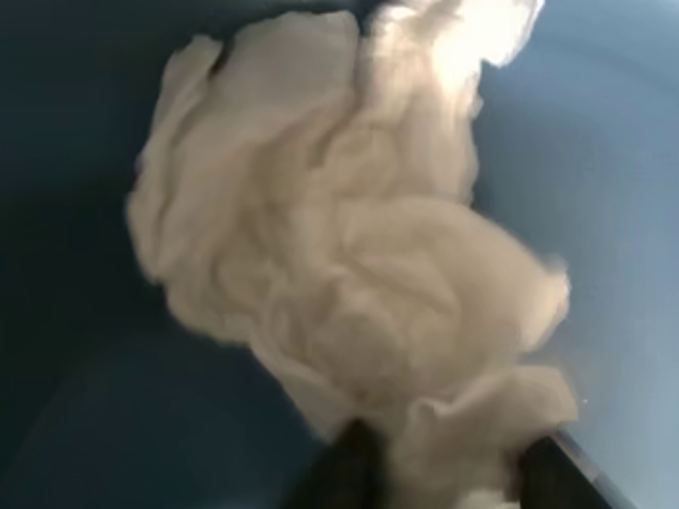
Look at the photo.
### how far away is pixel x=169, y=64 from the camera in this shot
(in cm) Just the number.
11

### What's the camera depth reading for pixel x=614, y=108, in cm? Just the number.
12

### Check whether the distance from the camera to pixel x=586, y=213 is below 23 cm.
yes

### What distance is pixel x=519, y=190 from the camera at, in cm? Just the number.
12

